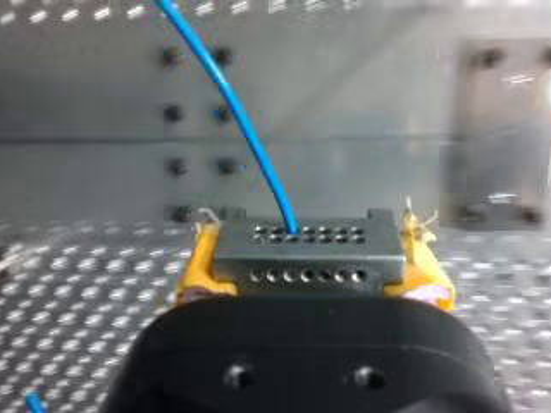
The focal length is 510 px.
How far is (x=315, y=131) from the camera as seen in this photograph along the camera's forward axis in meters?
0.293

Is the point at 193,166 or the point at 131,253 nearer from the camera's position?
the point at 193,166

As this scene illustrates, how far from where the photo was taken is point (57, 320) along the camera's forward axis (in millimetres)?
369

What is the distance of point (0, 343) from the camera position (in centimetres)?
38.4

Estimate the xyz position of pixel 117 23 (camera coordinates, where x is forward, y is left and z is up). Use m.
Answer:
(0.302, 0.089, 0.104)

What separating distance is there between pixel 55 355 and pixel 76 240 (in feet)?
0.300

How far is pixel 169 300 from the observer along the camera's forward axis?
345 mm

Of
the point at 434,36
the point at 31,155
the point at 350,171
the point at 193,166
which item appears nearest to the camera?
the point at 434,36

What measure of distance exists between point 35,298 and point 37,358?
47 millimetres

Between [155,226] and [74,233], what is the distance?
57 millimetres

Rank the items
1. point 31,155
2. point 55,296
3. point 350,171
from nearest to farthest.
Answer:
1. point 350,171
2. point 31,155
3. point 55,296

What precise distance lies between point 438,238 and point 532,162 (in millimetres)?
65

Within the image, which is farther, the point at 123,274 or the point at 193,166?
the point at 123,274

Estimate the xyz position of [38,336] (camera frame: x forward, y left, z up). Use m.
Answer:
(0.376, 0.167, -0.092)

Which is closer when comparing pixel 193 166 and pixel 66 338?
pixel 193 166

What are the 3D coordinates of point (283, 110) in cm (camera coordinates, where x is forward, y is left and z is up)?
(29.4, -0.4, 5.4)

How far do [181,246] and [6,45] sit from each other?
0.159m

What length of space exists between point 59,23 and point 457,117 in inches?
9.18

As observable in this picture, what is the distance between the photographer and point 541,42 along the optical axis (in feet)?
0.826

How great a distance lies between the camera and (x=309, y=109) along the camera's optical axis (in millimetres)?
291

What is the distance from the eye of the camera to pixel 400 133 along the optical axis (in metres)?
0.283

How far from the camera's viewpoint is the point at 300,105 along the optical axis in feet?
0.956

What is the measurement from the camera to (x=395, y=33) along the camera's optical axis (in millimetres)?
269
